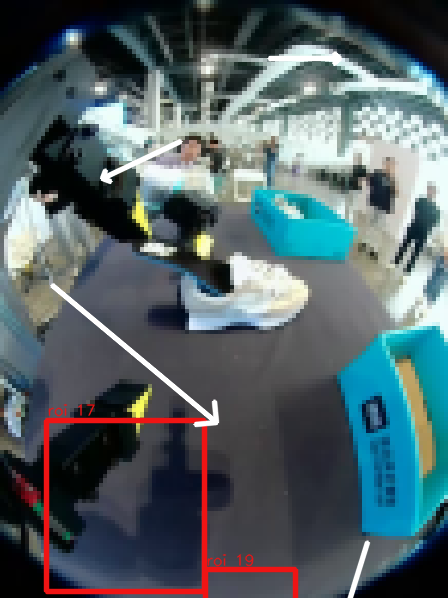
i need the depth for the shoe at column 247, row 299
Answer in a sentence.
The shoe at column 247, row 299 sits about 356mm away.
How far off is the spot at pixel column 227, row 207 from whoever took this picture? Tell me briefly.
Maybe 887mm.
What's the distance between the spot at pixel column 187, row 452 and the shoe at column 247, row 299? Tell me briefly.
Estimated: 279mm.
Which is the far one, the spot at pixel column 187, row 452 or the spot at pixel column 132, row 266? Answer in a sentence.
That's the spot at pixel column 132, row 266.
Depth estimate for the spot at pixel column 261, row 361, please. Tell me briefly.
Approximately 350mm.
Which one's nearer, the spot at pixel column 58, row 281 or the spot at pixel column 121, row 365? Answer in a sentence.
That's the spot at pixel column 121, row 365.
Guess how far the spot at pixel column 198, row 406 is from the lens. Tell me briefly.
289mm from the camera.
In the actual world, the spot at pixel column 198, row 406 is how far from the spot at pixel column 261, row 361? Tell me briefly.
Roughly 141mm in a straight line.
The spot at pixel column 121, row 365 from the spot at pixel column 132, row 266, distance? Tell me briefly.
Close to 312mm.
